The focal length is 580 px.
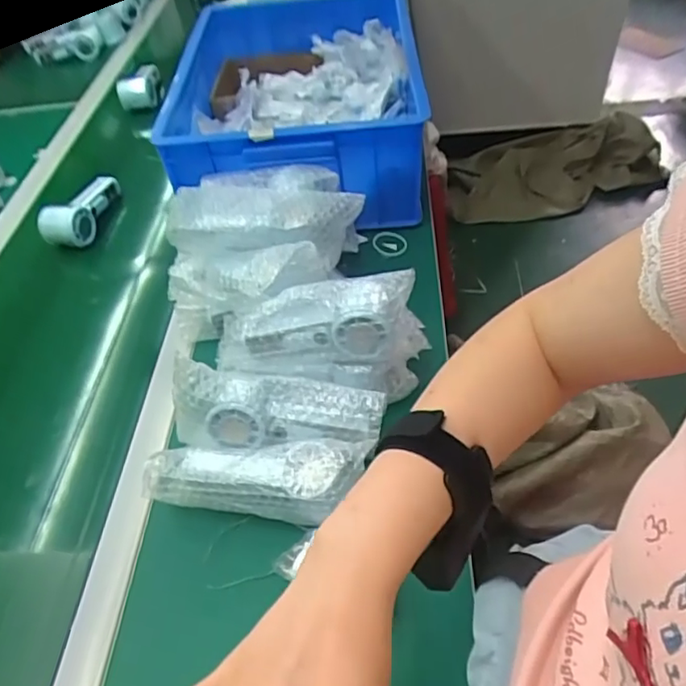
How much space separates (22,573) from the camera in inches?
20.83

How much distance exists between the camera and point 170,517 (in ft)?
1.737

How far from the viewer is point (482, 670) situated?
0.388 meters

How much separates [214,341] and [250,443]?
190 millimetres

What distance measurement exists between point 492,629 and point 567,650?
5.24 inches

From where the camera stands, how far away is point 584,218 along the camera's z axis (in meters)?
2.072

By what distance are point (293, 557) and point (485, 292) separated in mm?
1429

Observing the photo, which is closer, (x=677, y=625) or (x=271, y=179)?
(x=677, y=625)

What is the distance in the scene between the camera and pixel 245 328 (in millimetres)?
579

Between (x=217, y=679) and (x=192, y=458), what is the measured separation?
0.285 meters

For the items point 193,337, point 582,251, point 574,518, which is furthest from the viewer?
point 582,251

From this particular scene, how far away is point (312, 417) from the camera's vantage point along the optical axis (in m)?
0.530

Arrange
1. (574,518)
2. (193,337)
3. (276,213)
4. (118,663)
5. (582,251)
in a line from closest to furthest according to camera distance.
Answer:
(118,663) < (276,213) < (193,337) < (574,518) < (582,251)

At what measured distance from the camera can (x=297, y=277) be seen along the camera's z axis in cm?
58.6

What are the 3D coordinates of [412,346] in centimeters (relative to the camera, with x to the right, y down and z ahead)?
(6.8, 0.3, 57.3)

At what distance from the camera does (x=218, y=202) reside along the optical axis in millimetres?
666

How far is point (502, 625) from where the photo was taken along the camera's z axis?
15.34 inches

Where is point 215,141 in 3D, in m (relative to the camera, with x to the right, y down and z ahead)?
(-0.153, -0.241, 0.695)

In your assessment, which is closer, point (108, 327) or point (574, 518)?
point (108, 327)

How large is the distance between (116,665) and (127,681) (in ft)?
0.050

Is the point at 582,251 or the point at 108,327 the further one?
the point at 582,251

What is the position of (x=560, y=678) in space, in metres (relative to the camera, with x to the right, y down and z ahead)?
(0.099, 0.152, 0.268)

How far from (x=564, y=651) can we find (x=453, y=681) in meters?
0.237
